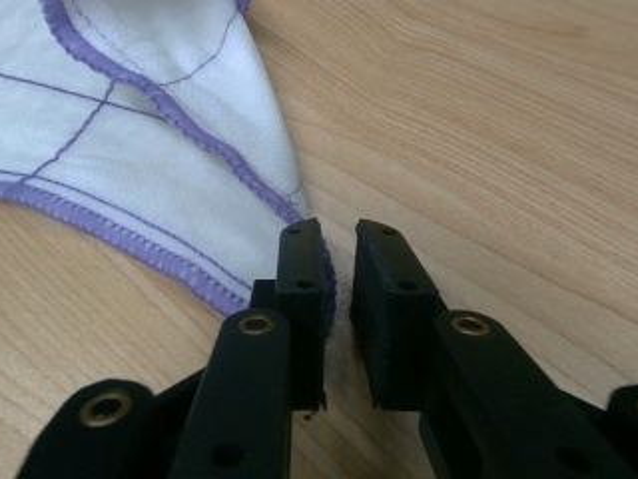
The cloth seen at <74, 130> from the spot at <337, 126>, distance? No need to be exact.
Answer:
0.09 m
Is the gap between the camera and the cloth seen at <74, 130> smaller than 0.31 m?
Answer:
yes
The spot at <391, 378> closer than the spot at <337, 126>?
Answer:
yes
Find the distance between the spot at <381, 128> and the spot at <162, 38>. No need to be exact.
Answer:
0.09 m
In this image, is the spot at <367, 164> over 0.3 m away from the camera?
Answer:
no
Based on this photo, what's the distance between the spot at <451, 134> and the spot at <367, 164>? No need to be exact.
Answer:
0.03 m
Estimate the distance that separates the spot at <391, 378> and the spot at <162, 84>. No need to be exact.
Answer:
0.12 m
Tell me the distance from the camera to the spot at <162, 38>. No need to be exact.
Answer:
0.15 m
